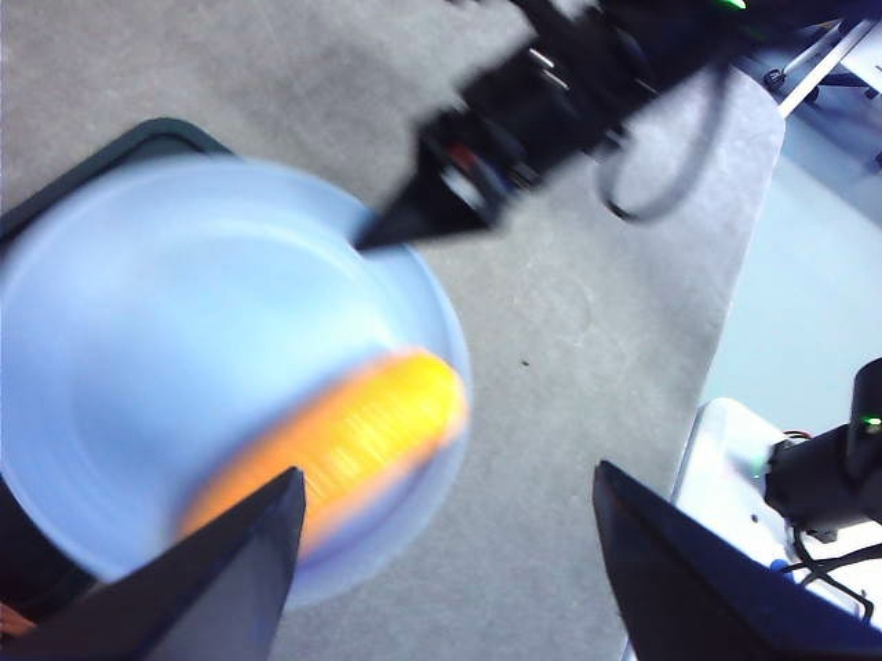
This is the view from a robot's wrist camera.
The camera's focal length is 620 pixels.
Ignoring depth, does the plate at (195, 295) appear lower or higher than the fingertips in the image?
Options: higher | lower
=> higher
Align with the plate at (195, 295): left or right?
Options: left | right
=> left
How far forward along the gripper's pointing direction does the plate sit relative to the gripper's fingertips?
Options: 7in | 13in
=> 7in
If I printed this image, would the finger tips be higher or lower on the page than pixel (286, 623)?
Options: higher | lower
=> higher
